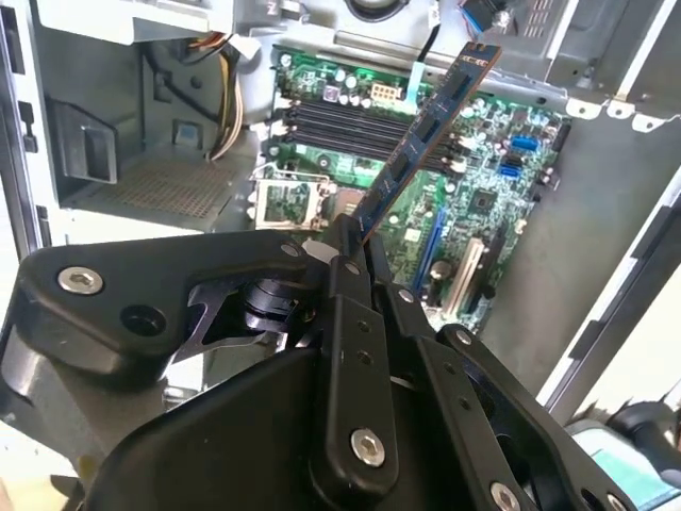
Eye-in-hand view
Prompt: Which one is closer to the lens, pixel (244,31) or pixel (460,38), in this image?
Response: Pixel (244,31) is nearer.

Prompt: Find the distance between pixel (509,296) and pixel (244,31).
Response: ~32.4 centimetres

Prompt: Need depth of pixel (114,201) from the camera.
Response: The camera is 25.2 centimetres from pixel (114,201).

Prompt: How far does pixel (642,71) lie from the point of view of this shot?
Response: Roughly 22.1 centimetres.

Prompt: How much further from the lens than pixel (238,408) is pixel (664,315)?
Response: Estimated 38.6 centimetres.

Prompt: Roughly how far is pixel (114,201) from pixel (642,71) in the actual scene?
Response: They're about 30.5 centimetres apart.

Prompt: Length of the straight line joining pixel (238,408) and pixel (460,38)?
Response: Close to 34.4 centimetres.

